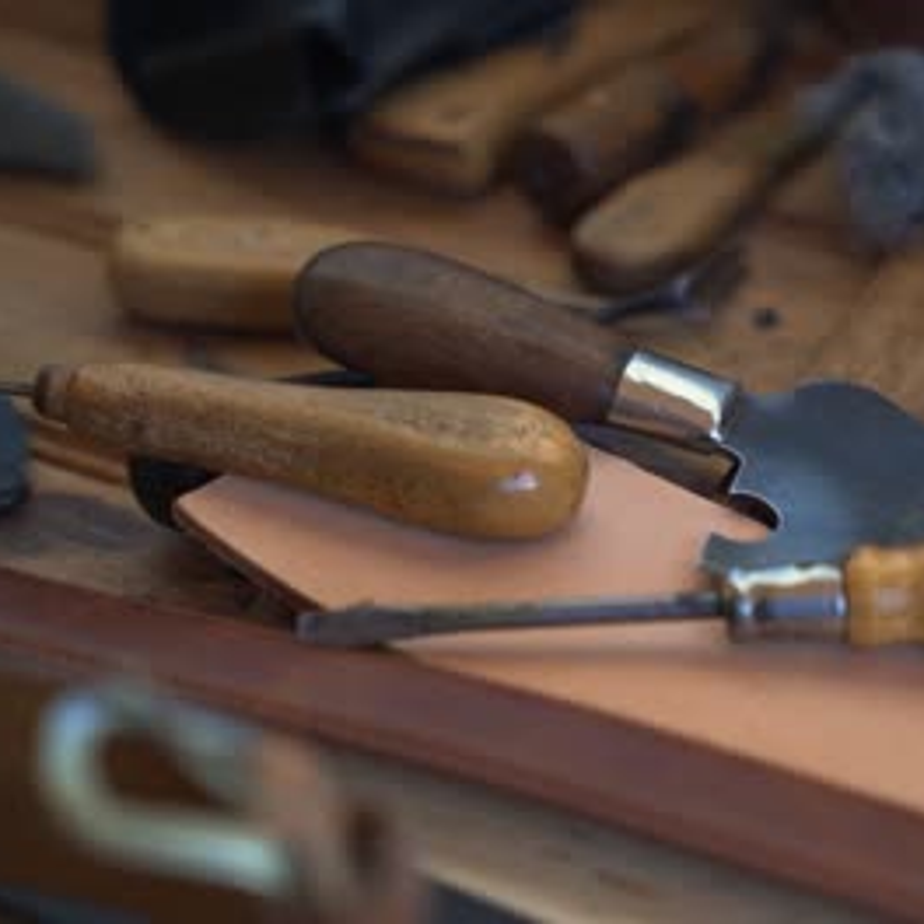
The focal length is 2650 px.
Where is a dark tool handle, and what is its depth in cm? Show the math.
Position in the image: (456, 330)
Edge pixels: (299, 285), (617, 376)
Size in the image = √((617 − 299)² + (376 − 285)²) = 331 px
Physical size ≈ 7.6 cm
Distance from the camera = focal length × physical size ÷ size in the image = 2650 × 7.6 ÷ 331 = 60.8 cm
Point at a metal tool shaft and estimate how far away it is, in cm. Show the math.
Position in the image: (495, 617)
Edge pixels: (299, 628), (719, 603)
Size in the image = √((719 − 299)² + (628 − 603)²) = 421 px
Physical size ≈ 8.8 cm
Distance from the camera = focal length × physical size ÷ size in the image = 2650 × 8.8 ÷ 421 = 55.4 cm
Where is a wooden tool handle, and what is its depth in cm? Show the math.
Position in the image: (337, 442)
Edge pixels: (36, 393), (582, 484)
Size in the image = √((582 − 36)² + (484 − 393)²) = 554 px
Physical size ≈ 12.0 cm
Distance from the camera = focal length × physical size ÷ size in the image = 2650 × 12.0 ÷ 554 = 57.4 cm
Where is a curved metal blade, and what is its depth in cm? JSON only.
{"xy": [862, 477], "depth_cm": 59.5}
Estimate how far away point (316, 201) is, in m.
0.752
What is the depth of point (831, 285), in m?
0.718
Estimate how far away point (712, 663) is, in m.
0.559
